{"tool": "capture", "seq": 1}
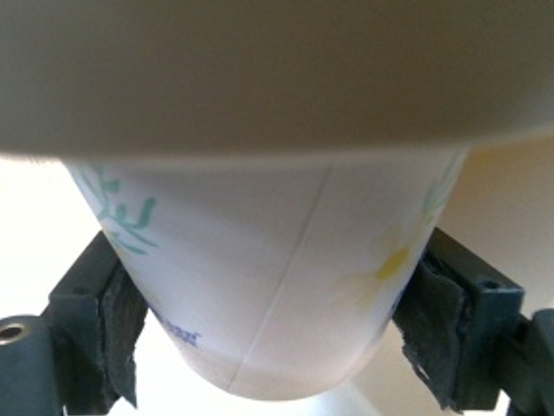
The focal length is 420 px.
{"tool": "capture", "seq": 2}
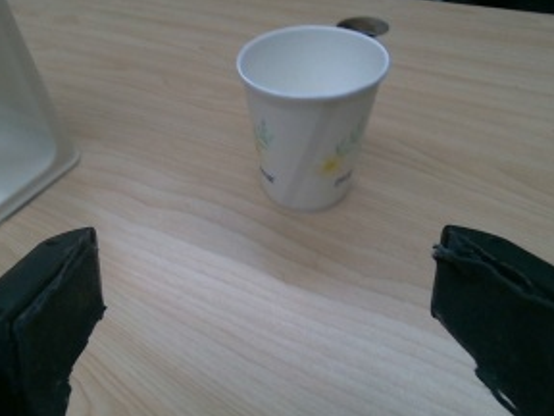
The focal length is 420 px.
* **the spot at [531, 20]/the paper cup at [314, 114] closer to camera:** the paper cup at [314, 114]
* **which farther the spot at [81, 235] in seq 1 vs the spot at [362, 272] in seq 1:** the spot at [81, 235] in seq 1
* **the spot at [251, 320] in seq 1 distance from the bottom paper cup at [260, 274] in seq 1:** 1.1 centimeters
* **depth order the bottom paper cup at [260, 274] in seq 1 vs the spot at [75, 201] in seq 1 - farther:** the spot at [75, 201] in seq 1
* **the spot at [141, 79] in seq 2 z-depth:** 35.8 centimeters
